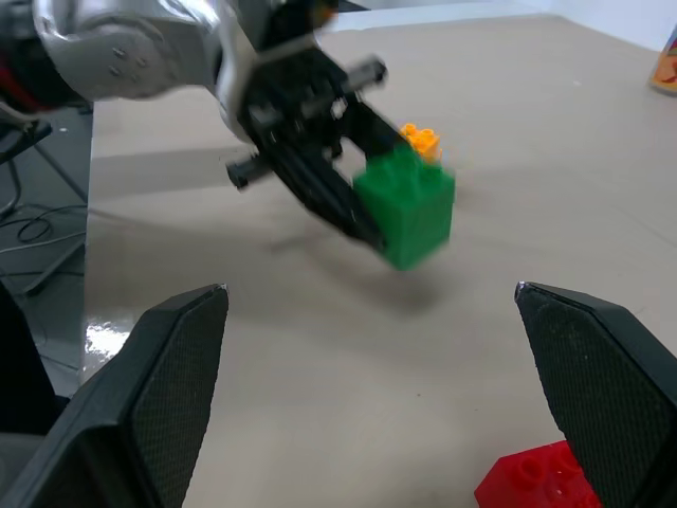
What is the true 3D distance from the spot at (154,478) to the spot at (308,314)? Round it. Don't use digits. seven inches
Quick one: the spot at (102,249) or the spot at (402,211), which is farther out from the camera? the spot at (102,249)
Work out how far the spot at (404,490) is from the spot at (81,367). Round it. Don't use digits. seven inches
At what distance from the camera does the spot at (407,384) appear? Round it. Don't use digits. eight inches
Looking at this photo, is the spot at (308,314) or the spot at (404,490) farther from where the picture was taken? the spot at (308,314)
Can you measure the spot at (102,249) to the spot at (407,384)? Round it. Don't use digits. nine inches
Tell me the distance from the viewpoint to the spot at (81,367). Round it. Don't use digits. nine inches
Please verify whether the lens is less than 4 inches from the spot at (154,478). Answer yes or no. yes
